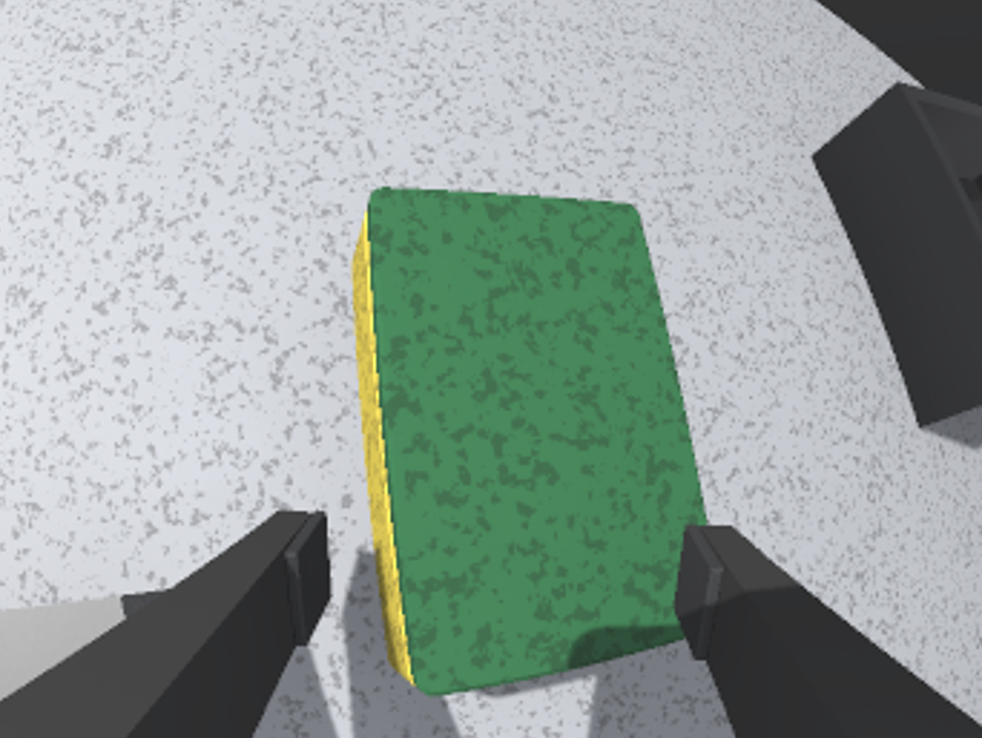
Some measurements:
**Question:** I need to line up with the sponge at x=518, y=435. How far sideways, in inches? Leave out the unit. Use signs: + is right.
**Answer:** +0.1

**Question:** What's the forward offset of the bin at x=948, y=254 from the fingertips along the tool axis, in inches? Leave out the unit.
**Answer:** 3.6

**Question:** Range to the point at x=96, y=325, in inches? Leave out the unit.
**Answer:** 5.1

**Question:** if the hand moves 4 in straight ahead, does it still fall short of the point at x=653, y=64
(yes/no)
**Answer:** Yes.

